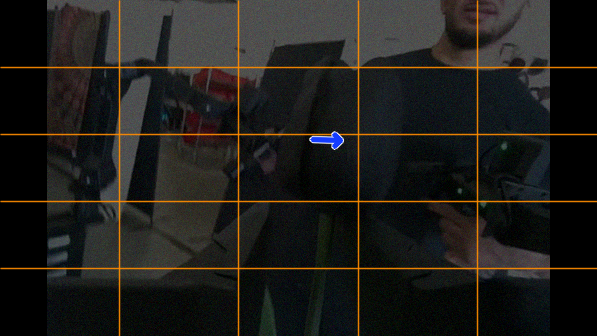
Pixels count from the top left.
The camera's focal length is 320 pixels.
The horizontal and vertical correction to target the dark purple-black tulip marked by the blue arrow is 9 millimetres to the right and 29 millimetres up.
